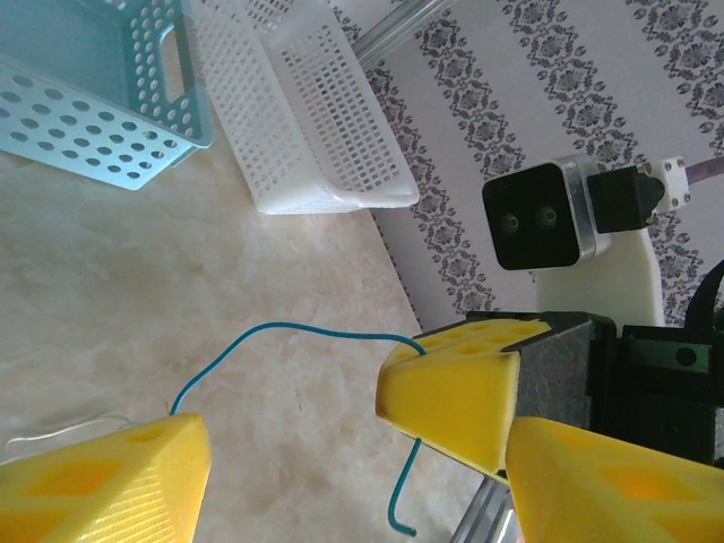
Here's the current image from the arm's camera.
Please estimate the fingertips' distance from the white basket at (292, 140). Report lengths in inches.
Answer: ~14.1 inches
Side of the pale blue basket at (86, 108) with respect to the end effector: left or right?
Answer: Left
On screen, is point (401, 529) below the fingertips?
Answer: Yes
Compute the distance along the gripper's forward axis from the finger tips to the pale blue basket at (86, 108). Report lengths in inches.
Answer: ~8.3 inches
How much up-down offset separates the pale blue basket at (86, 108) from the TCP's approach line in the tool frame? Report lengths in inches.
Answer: 1.8 inches up
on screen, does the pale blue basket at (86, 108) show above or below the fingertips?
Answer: Above
